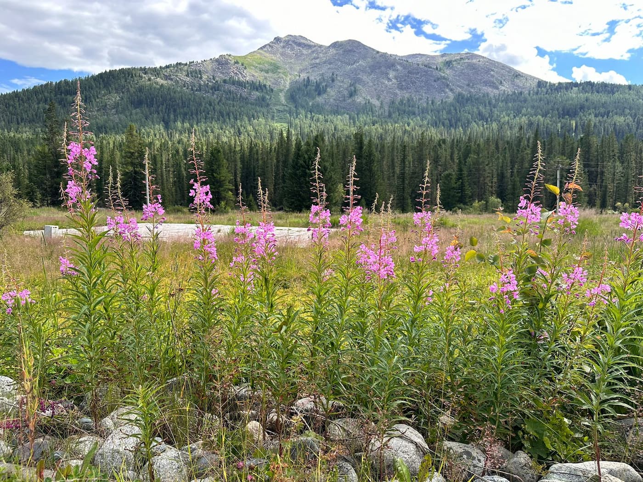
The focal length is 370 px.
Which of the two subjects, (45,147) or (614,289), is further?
(45,147)

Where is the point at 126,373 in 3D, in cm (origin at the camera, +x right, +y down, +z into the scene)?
(-192, 130, 360)

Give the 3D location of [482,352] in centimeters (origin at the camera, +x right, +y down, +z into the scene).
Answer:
(143, 98, 324)

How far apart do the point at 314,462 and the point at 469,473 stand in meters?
1.25

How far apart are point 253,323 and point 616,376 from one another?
3538 millimetres

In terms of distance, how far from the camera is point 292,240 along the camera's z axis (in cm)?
1462

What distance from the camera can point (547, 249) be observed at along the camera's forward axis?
4.38 metres

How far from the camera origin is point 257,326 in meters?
3.47

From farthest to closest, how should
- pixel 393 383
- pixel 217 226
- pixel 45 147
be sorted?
1. pixel 45 147
2. pixel 217 226
3. pixel 393 383

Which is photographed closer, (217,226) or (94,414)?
(94,414)

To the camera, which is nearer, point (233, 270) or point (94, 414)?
point (94, 414)

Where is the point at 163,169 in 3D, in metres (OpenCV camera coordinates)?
(-29.06, -13.11, 67.38)

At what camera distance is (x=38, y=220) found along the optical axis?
29.8 m

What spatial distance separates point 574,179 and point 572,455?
98.4 inches

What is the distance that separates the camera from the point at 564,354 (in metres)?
3.58

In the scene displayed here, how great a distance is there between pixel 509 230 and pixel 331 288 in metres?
1.81

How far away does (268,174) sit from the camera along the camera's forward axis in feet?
214

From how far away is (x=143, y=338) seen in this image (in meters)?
3.64

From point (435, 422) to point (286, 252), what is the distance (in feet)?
29.3

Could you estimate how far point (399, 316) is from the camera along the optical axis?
3.56m

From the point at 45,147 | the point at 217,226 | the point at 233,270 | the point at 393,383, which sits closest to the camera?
the point at 393,383

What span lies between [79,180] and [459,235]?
12.7 feet

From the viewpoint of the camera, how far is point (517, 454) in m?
3.11
